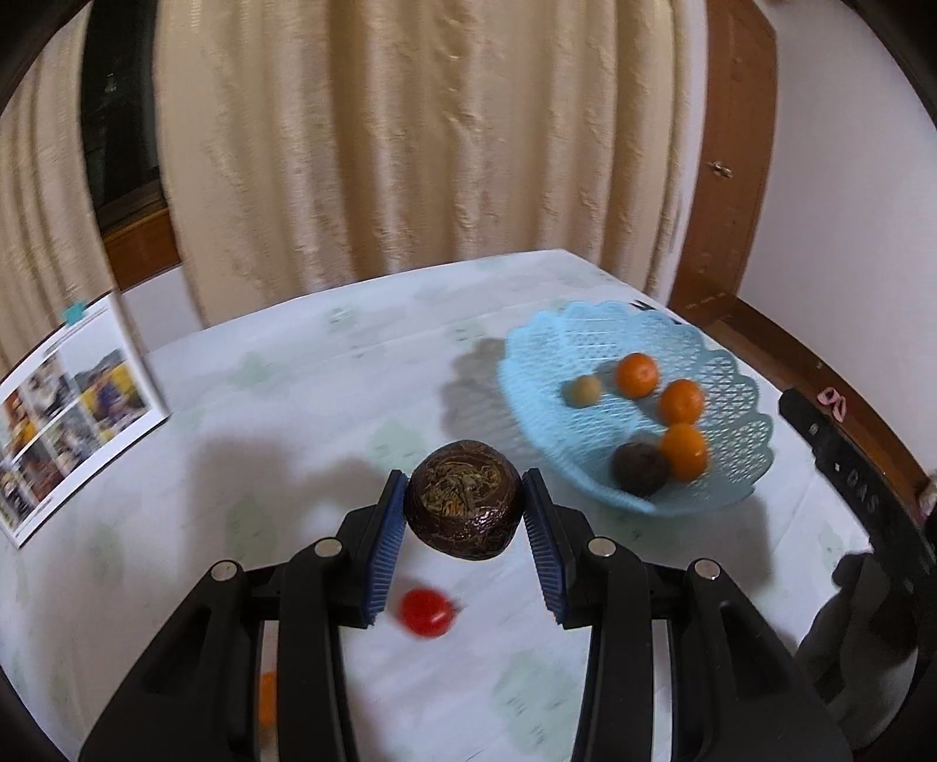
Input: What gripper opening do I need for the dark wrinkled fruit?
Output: around 3.7 centimeters
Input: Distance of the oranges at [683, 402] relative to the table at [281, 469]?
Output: around 31.1 centimeters
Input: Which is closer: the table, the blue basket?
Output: the blue basket
